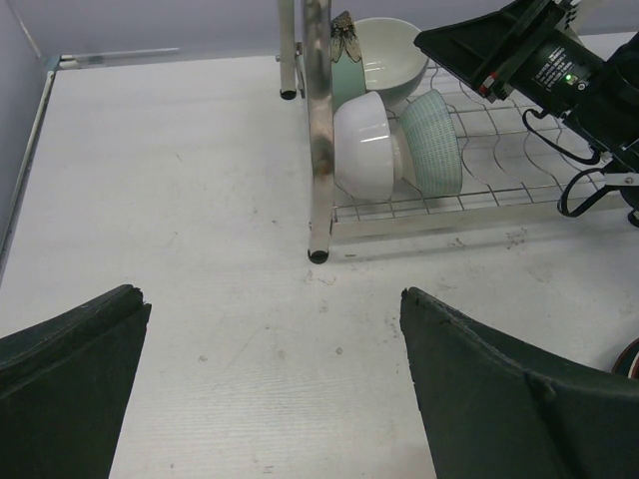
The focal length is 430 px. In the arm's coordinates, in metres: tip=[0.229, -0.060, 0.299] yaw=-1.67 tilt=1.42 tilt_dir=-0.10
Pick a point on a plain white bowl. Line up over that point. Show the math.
Plain white bowl: pixel (365, 174)
Going straight down, the gripper lands at: (282, 422)
Offset right in the picture ~ 0.078 m
Offset up in the picture ~ 0.207 m
Picture right, in the arm's axes = (cos(yaw), sin(yaw)) = (cos(-1.67), sin(-1.67)) = (-0.099, -0.995)
Picture up, in the arm's axes = (-sin(yaw), cos(yaw)) = (0.995, -0.099)
Move = offset right * picture right + offset up * picture up = 0.078 * (-0.099, -0.995) + 0.207 * (0.995, -0.099) = (0.198, -0.098) m
Target = tip + move = (0.229, -0.060) + (0.198, -0.098) = (0.427, -0.158) m
Distance to move = sqrt(0.198**2 + (-0.098)**2) = 0.221 m
Already lined up (within 0.02 m)? 0.221 >= 0.02, so no
